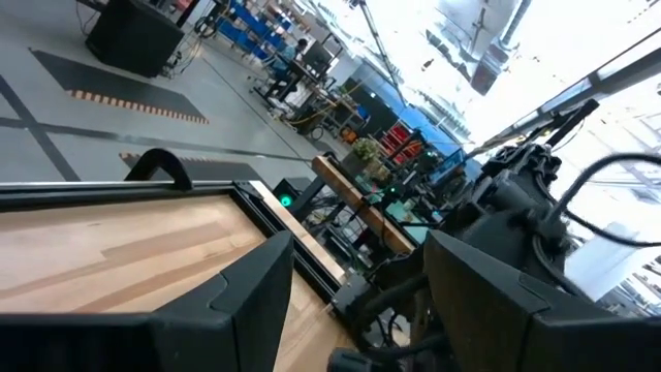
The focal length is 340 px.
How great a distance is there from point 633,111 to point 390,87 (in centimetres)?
299.0

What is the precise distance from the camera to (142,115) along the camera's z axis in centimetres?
265.0

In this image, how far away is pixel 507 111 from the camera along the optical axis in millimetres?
4773

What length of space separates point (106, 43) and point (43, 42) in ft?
1.532

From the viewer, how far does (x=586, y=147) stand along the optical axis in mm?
4119

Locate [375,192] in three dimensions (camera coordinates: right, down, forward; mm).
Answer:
(239, 22, 1874)

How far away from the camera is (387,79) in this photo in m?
5.227

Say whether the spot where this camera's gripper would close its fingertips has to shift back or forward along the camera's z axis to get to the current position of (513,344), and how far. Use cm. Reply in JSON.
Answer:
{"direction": "back", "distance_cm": 4.6}

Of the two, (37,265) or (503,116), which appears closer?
(37,265)

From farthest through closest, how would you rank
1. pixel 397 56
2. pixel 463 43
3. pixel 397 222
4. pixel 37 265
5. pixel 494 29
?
pixel 397 56 > pixel 463 43 > pixel 494 29 > pixel 397 222 > pixel 37 265

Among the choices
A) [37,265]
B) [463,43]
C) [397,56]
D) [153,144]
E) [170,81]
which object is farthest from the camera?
[397,56]

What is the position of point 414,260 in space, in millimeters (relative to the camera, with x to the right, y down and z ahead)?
(144, 126, 586)

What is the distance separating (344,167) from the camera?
1.931 metres

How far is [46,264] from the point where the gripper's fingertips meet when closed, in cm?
37.3

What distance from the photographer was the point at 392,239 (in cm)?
160.0

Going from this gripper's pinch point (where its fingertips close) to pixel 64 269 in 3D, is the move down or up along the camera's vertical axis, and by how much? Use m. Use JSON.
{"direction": "down", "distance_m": 0.064}

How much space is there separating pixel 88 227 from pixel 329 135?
17.696 feet

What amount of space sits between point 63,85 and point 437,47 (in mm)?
4559

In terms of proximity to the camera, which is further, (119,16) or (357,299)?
(119,16)

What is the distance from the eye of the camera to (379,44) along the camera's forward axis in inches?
201.68

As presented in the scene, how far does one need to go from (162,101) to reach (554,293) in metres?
3.564

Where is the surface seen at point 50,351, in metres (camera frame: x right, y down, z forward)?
(-0.030, 0.018, 0.036)

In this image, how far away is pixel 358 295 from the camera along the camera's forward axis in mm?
680

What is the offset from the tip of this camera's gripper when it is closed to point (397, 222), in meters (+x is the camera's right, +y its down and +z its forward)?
(0.326, 0.158, 1.637)

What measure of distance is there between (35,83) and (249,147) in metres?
2.025

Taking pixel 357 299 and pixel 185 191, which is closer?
pixel 185 191

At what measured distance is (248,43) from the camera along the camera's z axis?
5.419m
